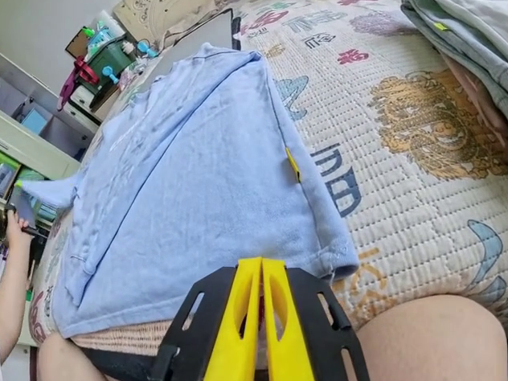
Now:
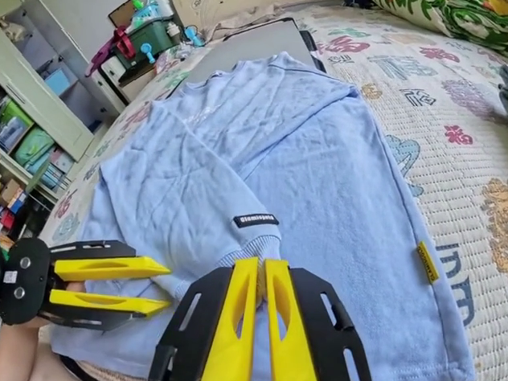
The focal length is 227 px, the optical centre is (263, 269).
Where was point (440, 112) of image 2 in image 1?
[338, 44]
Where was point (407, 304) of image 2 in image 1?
[273, 205]
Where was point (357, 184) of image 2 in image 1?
[238, 126]
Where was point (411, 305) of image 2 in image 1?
[278, 205]
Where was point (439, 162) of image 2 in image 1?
[325, 84]
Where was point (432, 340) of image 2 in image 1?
[302, 231]
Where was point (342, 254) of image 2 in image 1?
[218, 182]
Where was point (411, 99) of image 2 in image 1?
[310, 43]
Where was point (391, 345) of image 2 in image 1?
[255, 242]
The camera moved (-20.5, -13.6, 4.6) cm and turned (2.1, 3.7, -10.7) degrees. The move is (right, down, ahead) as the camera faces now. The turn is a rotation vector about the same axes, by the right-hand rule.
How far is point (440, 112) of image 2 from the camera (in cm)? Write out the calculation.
In image 1: (338, 44)
Lens distortion: too large to triangulate
Depth ≈ 43.9 cm
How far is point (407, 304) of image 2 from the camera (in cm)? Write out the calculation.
In image 1: (273, 205)
Lens distortion: too large to triangulate
Depth ≈ 29.8 cm
